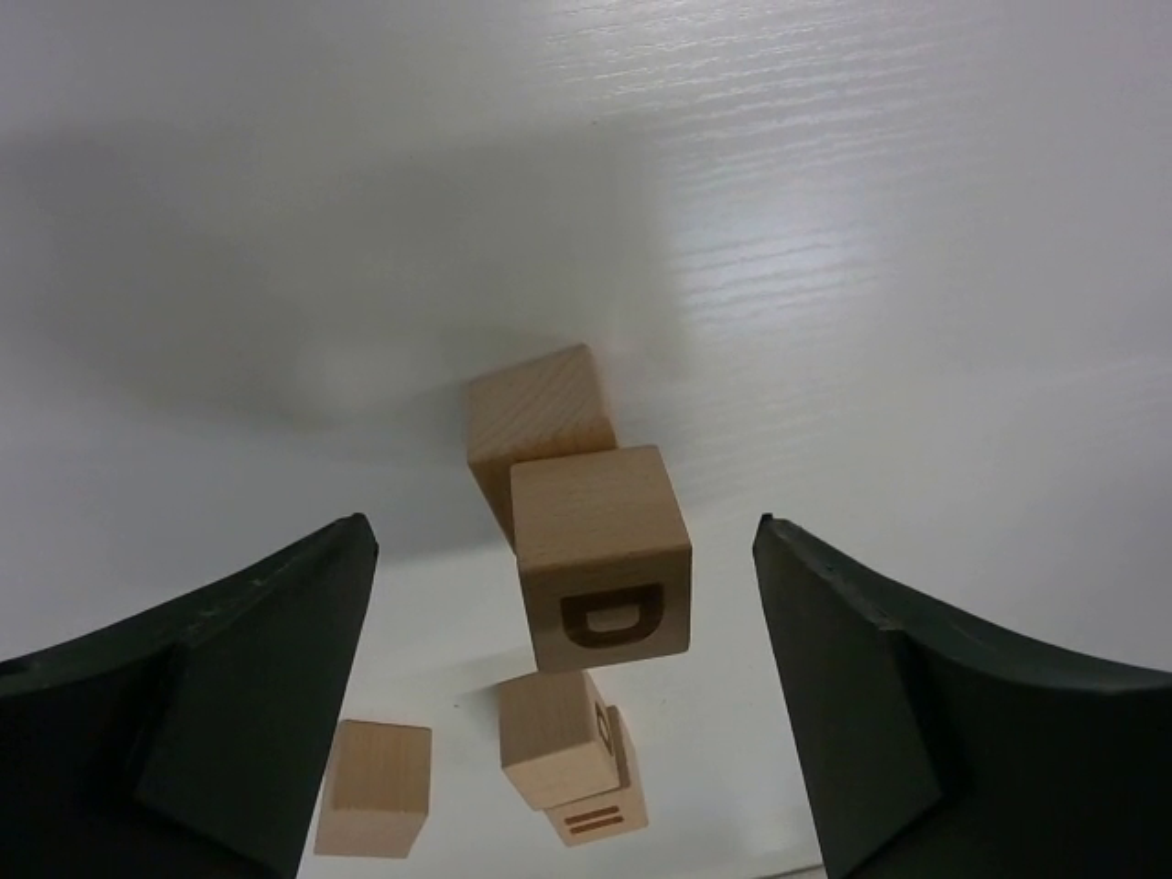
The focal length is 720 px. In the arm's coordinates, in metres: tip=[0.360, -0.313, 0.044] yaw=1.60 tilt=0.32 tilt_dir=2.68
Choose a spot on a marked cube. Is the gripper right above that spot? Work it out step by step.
Marked cube: pixel (605, 548)
Spot straight below the gripper: (560, 529)
Offset right in the picture: about 0.005 m
Offset up in the picture: about 0.018 m (as if seen from straight overhead; perspective puts the point's pixel below the landing spot)
Picture right, in the arm's axes = (cos(yaw), sin(yaw)) = (cos(1.60), sin(1.60)) = (-0.029, 1.000)
Picture up, in the arm's axes = (-sin(yaw), cos(yaw)) = (-1.000, -0.029)
Move = offset right * picture right + offset up * picture up = 0.005 * (-0.029, 1.000) + 0.018 * (-1.000, -0.029) = (-0.018, 0.004) m
New position = tip + move = (0.360, -0.313) + (-0.018, 0.004) = (0.342, -0.309) m
Length of the move = sqrt((-0.018)^2 + 0.004^2) = 0.018 m
Lined up (within 0.02 m)? 0.018 < 0.02, so yes
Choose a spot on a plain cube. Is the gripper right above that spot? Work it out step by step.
Plain cube: pixel (559, 760)
Spot straight below the gripper: (560, 529)
Offset right in the picture: about -0.002 m
Offset up in the picture: about -0.097 m
Picture right, in the arm's axes = (cos(yaw), sin(yaw)) = (cos(1.60), sin(1.60)) = (-0.029, 1.000)
Picture up, in the arm's axes = (-sin(yaw), cos(yaw)) = (-1.000, -0.029)
Move = offset right * picture right + offset up * picture up = -0.002 * (-0.029, 1.000) + (-0.097) * (-1.000, -0.029) = (0.097, 0.001) m
New position = tip + move = (0.360, -0.313) + (0.097, 0.001) = (0.457, -0.312) m
Length of the move = sqrt(0.097^2 + 0.001^2) = 0.097 m
Lined up (within 0.02 m)? 0.097 >= 0.02, so no
